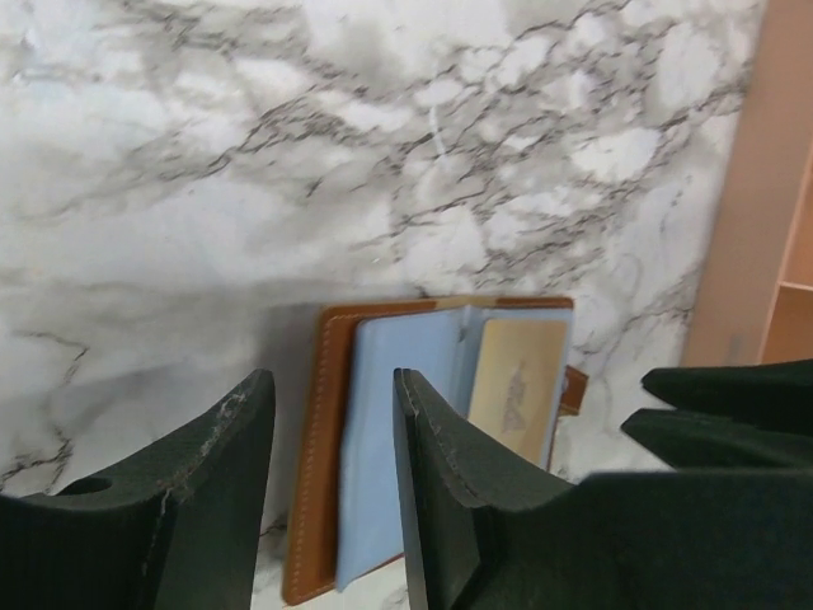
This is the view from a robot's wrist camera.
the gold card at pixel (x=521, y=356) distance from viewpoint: 234 millimetres
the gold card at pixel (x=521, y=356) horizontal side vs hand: Right
